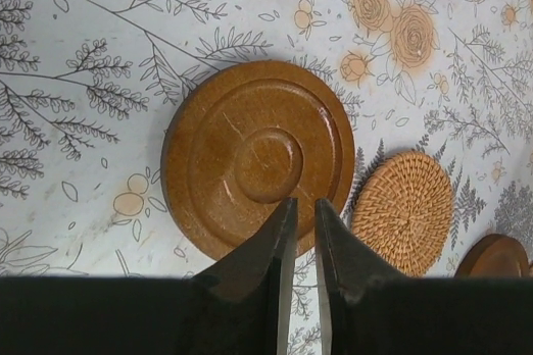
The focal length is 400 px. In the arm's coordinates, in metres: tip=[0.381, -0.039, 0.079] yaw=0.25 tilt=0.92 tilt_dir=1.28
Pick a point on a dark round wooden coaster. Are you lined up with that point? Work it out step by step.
Dark round wooden coaster: at (260, 136)
Spot straight below the gripper: (236, 180)
Error right in the image ~ 0.015 m
Error up in the image ~ 0.022 m
Image right, in the arm's axes = (cos(yaw), sin(yaw)) = (cos(0.25), sin(0.25)) = (0.969, 0.247)
Image up, in the arm's axes = (-sin(yaw), cos(yaw)) = (-0.247, 0.969)
Move = error right * image right + error up * image up = 0.015 * (0.969, 0.247) + 0.022 * (-0.247, 0.969) = (0.009, 0.025) m
Goal = tip + move = (0.381, -0.039) + (0.009, 0.025) = (0.390, -0.014) m
Distance to move = sqrt(0.009**2 + 0.025**2) = 0.027 m
Lined up (within 0.02 m)? 0.027 >= 0.02, so no
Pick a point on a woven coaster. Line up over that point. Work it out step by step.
Woven coaster: at (403, 211)
Spot straight below the gripper: (236, 180)
Error right in the image ~ 0.124 m
Error up in the image ~ -0.035 m
Image right, in the arm's axes = (cos(yaw), sin(yaw)) = (cos(0.25), sin(0.25)) = (0.969, 0.247)
Image up, in the arm's axes = (-sin(yaw), cos(yaw)) = (-0.247, 0.969)
Move = error right * image right + error up * image up = 0.124 * (0.969, 0.247) + (-0.035) * (-0.247, 0.969) = (0.129, -0.003) m
Goal = tip + move = (0.381, -0.039) + (0.129, -0.003) = (0.510, -0.042) m
Distance to move = sqrt(0.129**2 + (-0.003)**2) = 0.129 m
Lined up already (within 0.02 m)? 0.129 >= 0.02, so no
